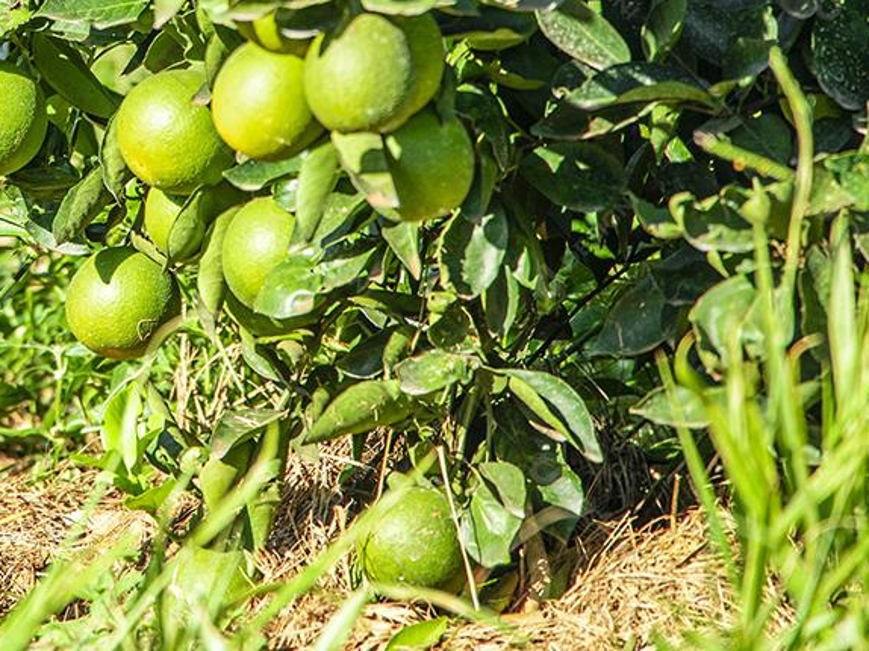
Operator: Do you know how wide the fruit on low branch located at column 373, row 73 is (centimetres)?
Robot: Measured across, the fruit on low branch located at column 373, row 73 comes to 7cm.
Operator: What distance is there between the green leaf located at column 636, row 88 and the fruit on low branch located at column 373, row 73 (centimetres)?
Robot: The distance separating the green leaf located at column 636, row 88 and the fruit on low branch located at column 373, row 73 is roughly 16cm.
